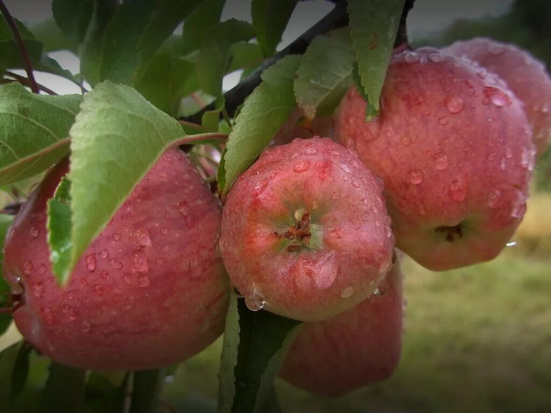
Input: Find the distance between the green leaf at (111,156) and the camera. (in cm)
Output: 21.8
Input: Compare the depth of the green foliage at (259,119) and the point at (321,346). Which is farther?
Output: point at (321,346)
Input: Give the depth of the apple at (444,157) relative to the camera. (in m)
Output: 0.269
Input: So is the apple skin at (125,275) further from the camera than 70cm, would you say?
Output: no
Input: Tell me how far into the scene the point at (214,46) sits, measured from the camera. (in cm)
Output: 33.9
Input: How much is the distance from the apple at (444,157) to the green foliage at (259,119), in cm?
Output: 6.3
